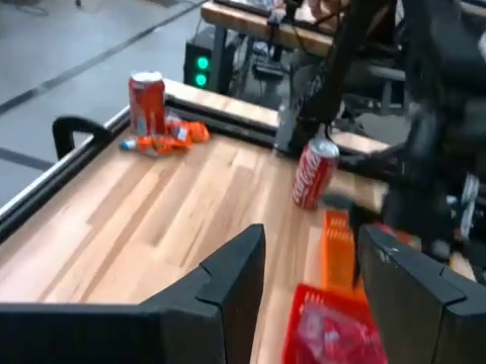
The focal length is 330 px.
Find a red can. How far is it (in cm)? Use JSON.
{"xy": [320, 155], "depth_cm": 55.6}
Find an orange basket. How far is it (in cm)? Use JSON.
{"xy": [338, 249], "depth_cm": 56.7}
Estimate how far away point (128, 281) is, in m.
0.434
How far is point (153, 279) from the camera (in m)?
0.445
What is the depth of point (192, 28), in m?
3.765
